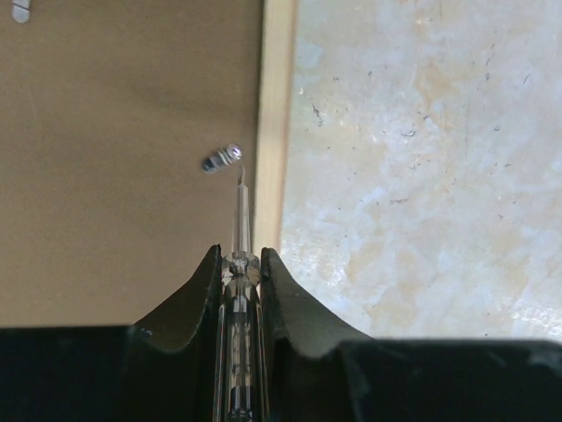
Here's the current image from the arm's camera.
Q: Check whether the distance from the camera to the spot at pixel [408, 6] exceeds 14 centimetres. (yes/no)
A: Yes.
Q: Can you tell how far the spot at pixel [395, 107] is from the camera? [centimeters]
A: It's 22.2 centimetres away.
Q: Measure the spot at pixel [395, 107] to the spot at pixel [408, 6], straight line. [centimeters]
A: That's roughly 4.9 centimetres.
